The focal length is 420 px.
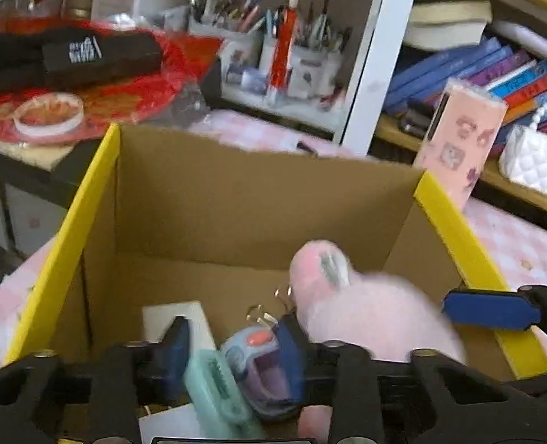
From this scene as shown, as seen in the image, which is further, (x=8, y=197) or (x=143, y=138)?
(x=8, y=197)

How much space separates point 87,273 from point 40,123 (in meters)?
0.30

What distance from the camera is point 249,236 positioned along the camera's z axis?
1.098ft

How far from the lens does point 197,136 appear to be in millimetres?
282

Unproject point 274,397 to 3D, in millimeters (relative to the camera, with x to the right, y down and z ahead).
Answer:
(2, 101, 225)

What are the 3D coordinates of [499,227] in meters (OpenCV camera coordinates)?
(0.327, 0.007, 0.542)

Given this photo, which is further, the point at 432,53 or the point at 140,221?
the point at 432,53

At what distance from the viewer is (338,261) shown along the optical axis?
0.922 feet

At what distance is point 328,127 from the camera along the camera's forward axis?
2.260 ft

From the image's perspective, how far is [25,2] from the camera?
0.54m

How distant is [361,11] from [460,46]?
0.812 ft

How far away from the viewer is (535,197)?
577 millimetres

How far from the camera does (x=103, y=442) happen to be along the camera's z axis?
5.9cm

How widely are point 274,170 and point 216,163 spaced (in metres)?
0.04

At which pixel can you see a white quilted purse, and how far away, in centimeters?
[540, 155], 55.2 centimeters

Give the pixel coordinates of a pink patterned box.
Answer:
(464,136)

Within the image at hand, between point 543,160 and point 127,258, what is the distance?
60.4 cm

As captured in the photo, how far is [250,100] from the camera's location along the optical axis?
68.8cm

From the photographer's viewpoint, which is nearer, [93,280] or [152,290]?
[93,280]
